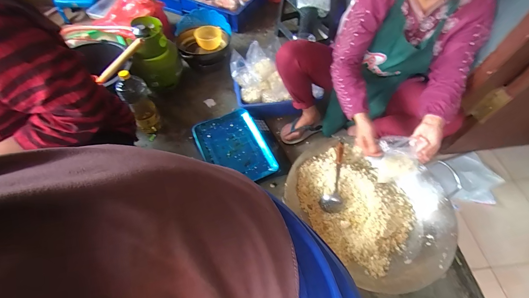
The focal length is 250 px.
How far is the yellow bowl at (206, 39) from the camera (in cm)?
133.4
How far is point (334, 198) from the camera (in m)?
0.90
